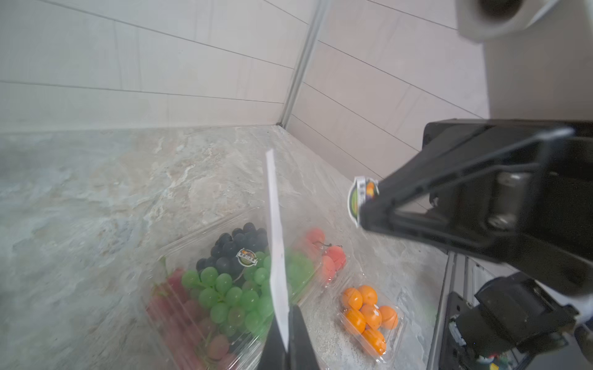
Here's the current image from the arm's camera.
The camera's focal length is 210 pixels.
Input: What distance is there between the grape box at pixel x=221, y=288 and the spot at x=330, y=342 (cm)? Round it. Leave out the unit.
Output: 17
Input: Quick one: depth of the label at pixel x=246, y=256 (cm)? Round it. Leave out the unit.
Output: 24
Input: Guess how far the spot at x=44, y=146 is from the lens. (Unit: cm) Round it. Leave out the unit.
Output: 35
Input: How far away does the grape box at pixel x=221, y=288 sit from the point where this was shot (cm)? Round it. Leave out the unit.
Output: 23
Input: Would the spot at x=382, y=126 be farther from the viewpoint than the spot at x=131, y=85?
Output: Yes.
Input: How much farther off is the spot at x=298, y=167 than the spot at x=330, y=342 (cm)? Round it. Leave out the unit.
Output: 34
